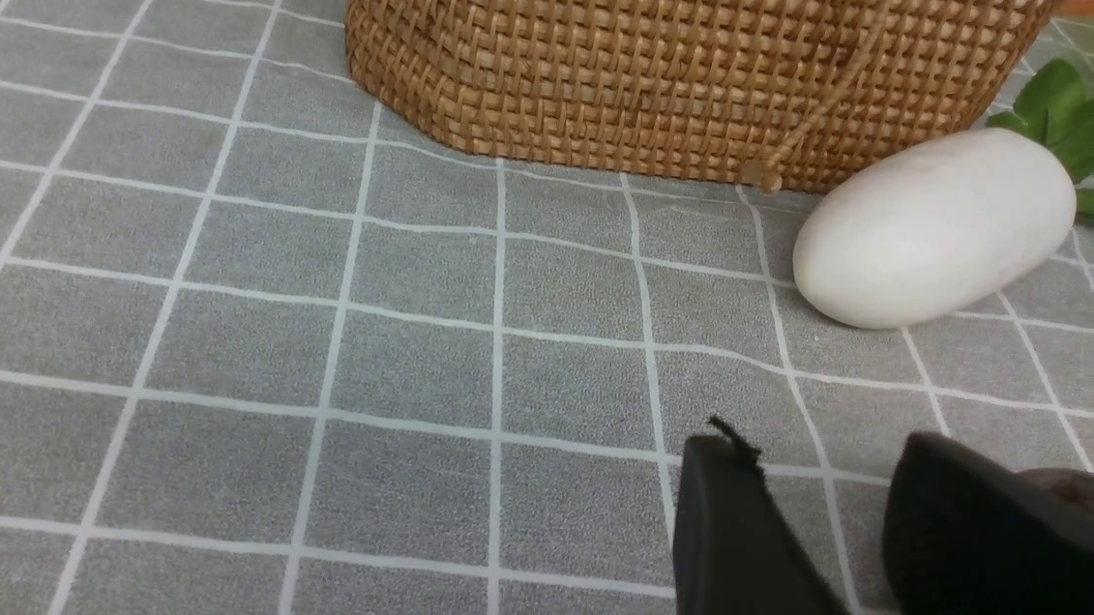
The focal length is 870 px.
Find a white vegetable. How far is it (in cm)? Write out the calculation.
Pixel: (950, 217)
Edge pixels: (898, 154), (966, 304)
Apparent size = sqrt((966 - 898)^2 + (304 - 154)^2) = 165 px
Real size ≈ 5.5 cm
Depth = focal length * real size / apparent size = 870 * 5.5 / 165 = 29.0 cm
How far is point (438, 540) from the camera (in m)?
0.219
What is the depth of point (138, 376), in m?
0.233
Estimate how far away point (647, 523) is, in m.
0.234
